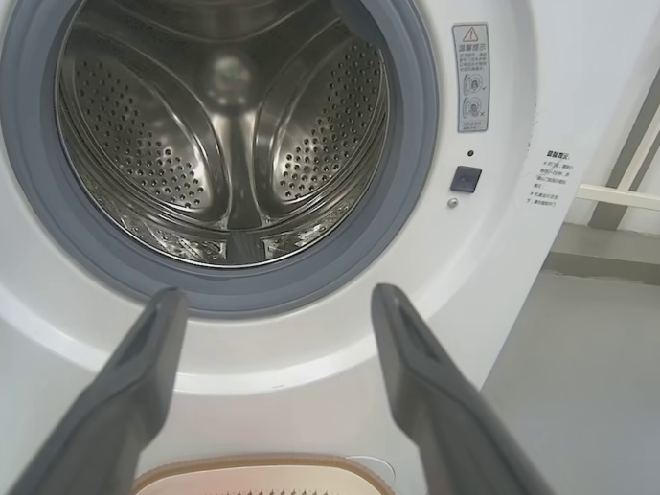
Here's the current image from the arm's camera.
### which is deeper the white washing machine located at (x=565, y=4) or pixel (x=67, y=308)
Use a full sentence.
Of the white washing machine located at (x=565, y=4) and pixel (x=67, y=308), the one sitting further away is pixel (x=67, y=308).

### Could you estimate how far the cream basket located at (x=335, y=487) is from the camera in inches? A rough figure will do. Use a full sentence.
Looking through the camera, the cream basket located at (x=335, y=487) is about 21 in away.

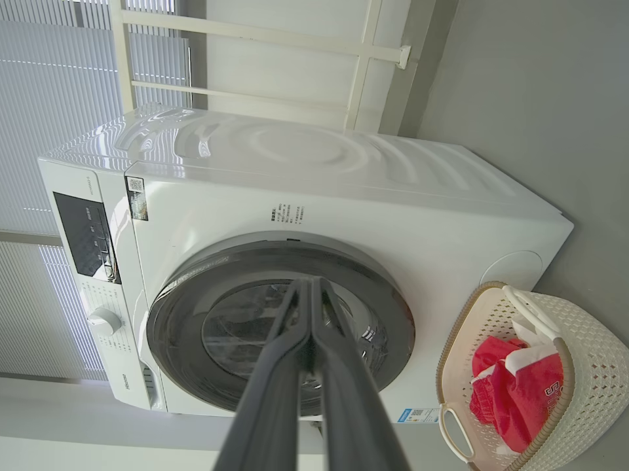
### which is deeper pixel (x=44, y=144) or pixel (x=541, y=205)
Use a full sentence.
Of pixel (x=44, y=144) and pixel (x=541, y=205), the one sitting further away is pixel (x=44, y=144).

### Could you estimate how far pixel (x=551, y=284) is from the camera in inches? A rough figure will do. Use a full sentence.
Looking through the camera, pixel (x=551, y=284) is about 24 in away.

